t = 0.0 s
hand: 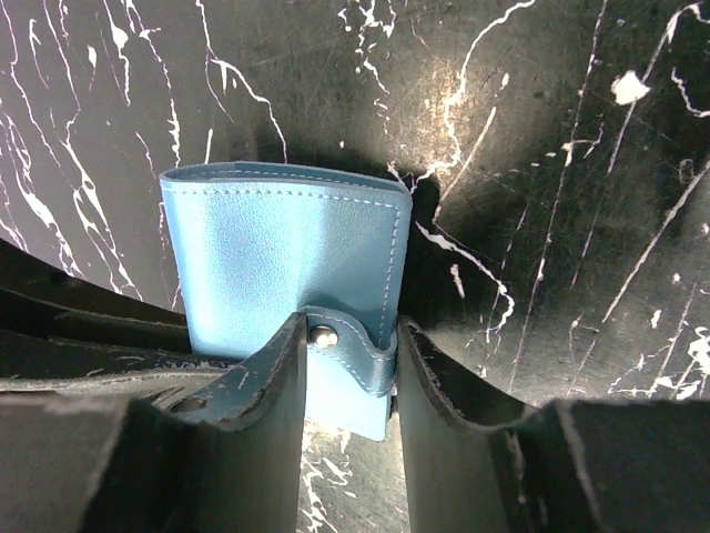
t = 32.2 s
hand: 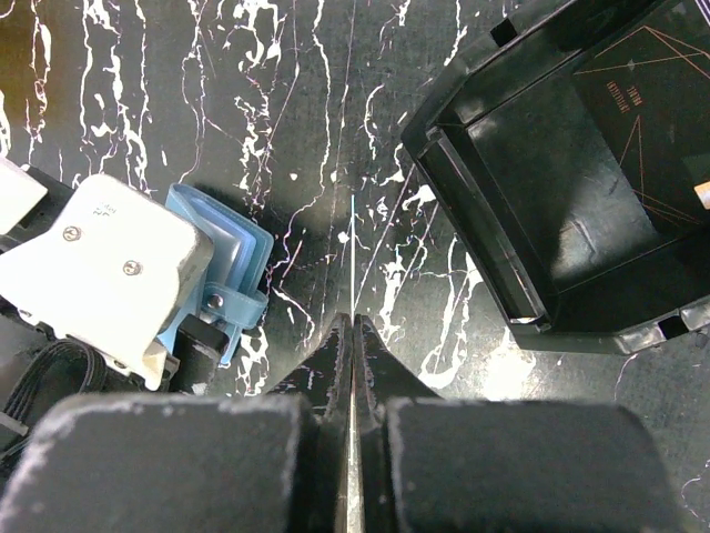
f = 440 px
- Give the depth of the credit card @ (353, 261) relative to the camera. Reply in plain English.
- I'd estimate 264 millimeters.
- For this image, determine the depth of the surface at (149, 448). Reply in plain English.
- About 32 millimeters.
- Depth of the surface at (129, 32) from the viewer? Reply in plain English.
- Looks like 291 millimeters.
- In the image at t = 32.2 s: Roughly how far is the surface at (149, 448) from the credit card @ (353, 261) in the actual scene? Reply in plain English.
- Roughly 233 millimeters.
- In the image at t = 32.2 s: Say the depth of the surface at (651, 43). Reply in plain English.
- 170 millimeters from the camera.
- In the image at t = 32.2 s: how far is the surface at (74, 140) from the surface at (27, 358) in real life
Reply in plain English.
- Roughly 224 millimeters in a straight line.
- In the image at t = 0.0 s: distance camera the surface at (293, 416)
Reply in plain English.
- 110 millimeters, roughly.
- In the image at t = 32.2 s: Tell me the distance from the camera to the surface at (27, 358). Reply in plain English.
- The camera is 168 millimeters from the surface at (27, 358).
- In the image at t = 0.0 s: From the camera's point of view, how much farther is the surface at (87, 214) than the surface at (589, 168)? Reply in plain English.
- Roughly 124 millimeters.
